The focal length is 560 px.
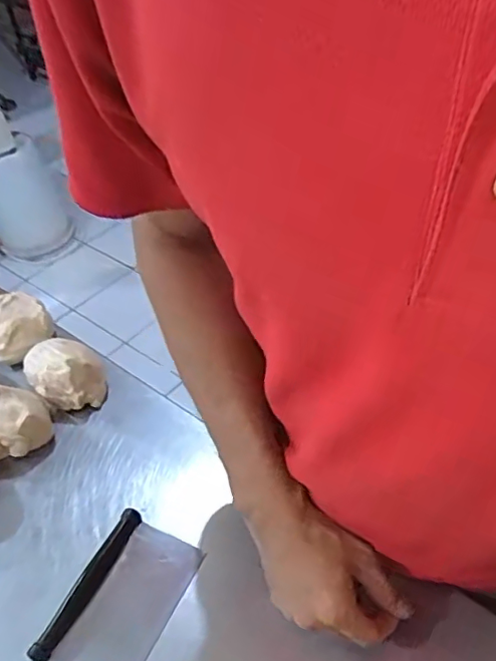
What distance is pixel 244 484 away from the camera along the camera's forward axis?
439mm

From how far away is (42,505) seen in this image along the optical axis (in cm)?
58.9

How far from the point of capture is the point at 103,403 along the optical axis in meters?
0.685

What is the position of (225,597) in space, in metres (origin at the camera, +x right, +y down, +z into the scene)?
(-0.022, 0.256, 0.495)

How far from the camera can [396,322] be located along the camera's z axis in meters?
0.230

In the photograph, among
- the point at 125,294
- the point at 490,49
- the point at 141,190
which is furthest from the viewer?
the point at 125,294

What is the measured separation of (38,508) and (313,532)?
0.325 meters

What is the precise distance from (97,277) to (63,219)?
0.345 metres

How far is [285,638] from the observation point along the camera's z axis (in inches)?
18.18

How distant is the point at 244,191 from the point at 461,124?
101 millimetres

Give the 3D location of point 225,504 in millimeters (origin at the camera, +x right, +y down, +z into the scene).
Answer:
(-25, 191, 584)

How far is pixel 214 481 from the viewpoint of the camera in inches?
23.63

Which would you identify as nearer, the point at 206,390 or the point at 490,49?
the point at 490,49

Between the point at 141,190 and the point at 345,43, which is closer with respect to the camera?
the point at 345,43

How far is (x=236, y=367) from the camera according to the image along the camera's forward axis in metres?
0.441

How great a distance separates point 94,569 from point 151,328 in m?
1.536

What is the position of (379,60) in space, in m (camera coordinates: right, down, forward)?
(0.040, -0.077, 0.188)

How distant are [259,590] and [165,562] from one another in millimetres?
97

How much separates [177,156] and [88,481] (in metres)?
0.433

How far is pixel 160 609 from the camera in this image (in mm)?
488

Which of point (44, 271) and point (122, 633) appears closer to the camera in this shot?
point (122, 633)

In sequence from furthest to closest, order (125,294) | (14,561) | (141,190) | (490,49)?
(125,294), (14,561), (141,190), (490,49)

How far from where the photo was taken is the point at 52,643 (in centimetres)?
45.8
